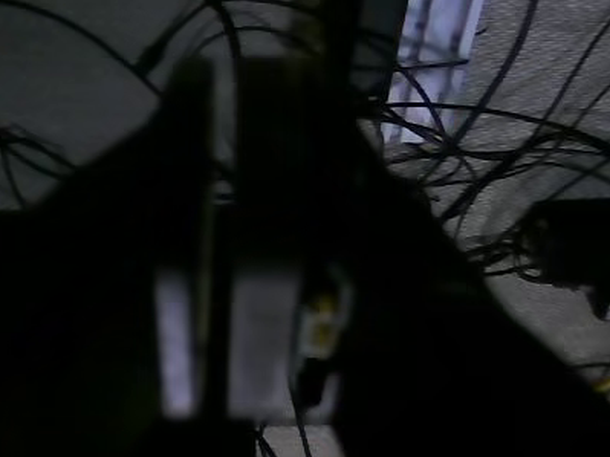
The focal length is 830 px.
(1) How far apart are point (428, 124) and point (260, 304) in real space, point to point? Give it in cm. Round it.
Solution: Around 67 cm.
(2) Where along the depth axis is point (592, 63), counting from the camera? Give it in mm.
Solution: Point (592, 63) sits about 759 mm away.
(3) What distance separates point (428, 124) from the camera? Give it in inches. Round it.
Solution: 29 in.
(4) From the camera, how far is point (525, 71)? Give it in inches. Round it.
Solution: Looks like 30 in.
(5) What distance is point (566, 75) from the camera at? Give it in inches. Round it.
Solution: 30 in.
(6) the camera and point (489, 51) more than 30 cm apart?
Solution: Yes
